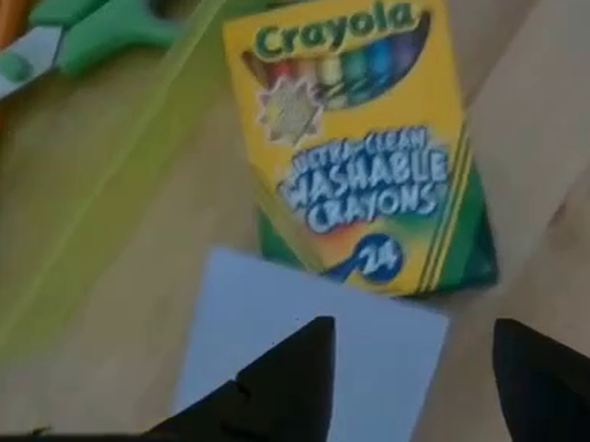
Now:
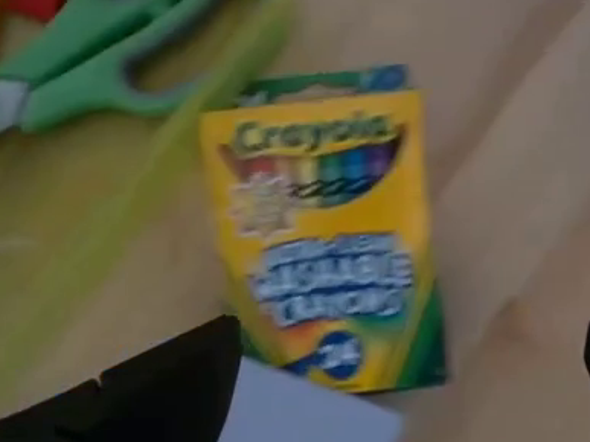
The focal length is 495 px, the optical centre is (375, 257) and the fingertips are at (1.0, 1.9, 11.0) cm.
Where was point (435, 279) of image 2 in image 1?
[473, 172]
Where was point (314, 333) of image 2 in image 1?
[351, 236]
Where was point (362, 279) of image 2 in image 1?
[395, 178]
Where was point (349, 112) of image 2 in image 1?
[370, 2]
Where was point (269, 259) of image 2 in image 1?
[299, 165]
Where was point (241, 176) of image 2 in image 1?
[266, 82]
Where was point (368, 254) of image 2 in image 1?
[400, 150]
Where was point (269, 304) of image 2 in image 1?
[303, 210]
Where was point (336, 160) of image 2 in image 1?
[360, 56]
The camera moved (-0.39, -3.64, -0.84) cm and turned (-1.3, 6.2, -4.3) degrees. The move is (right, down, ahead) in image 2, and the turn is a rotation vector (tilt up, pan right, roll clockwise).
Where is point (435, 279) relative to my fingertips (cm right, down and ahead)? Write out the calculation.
Match in image 1: (473, 172)
Lens distortion: small
With the camera's turn undone = (473, 172) rotated by (1.3, -6.2, 4.3) degrees = (425, 167)
Shift in y = 167 − 279 = -112 px
Pixels from centre = 167 − 257 = -90 px
Depth = (focal length × move down − pixels from centre × move ahead) ÷ shift = (495 × (-3.64) − (-90) × (-0.84)) ÷ (-112) = (-1801.8 − 75.6) ÷ (-112) = -1877.4 ÷ (-112) = 16.8 cm
Right of the camera = (x − centre x) × depth ÷ focal length = (435 − 375) × 16.8 ÷ 495 = 2.0 cm
Down from the camera = (y − centre y) × depth ÷ focal length = (279 − 257) × 16.8 ÷ 495 = 0.7 cm
Offset = (right, down, depth) − fingertips = (2.0, 0.7, 16.8) − (1.0, 1.9, 11.0) = (1.0, -1.2, 5.8) cm
Is that point where the fingertips would close? no
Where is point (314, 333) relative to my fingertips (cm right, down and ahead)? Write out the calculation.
Match in image 1: (351, 236)
Lens distortion: small
With the camera's turn undone = (351, 236) rotated by (1.3, -6.2, 4.3) degrees = (299, 221)
Shift in y = 221 − 333 = -112 px
Pixels from centre = 221 − 257 = -36 px
Depth = (focal length × move down − pixels from centre × move ahead) ÷ shift = (495 × (-3.64) − (-36) × (-0.84)) ÷ (-112) = (-1801.8 − 30.24) ÷ (-112) = -1832.04 ÷ (-112) = 16.4 cm
Right of the camera = (x − centre x) × depth ÷ focal length = (314 − 375) × 16.4 ÷ 495 = -2.0 cm
Down from the camera = (y − centre y) × depth ÷ focal length = (333 − 257) × 16.4 ÷ 495 = 2.5 cm
Offset = (right, down, depth) − fingertips = (-2.0, 2.5, 16.4) − (1.0, 1.9, 11.0) = (-3.0, 0.6, 5.4) cm
Is that point where the fingertips would close? no
